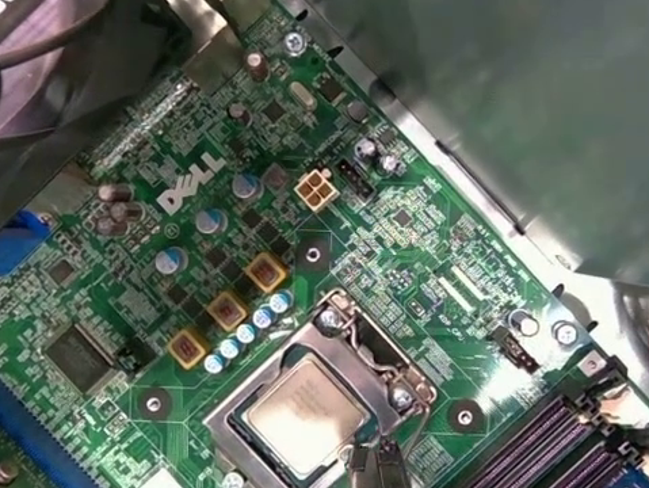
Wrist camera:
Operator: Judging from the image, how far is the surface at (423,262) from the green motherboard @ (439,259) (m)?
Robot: 0.006 metres
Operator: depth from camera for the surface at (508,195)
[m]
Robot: 0.167 metres
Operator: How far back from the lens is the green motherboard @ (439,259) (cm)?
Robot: 17.9 centimetres
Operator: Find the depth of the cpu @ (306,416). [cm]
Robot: 17.7 centimetres
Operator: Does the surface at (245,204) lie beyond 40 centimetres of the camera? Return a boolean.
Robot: false
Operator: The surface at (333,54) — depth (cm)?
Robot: 18.8 centimetres
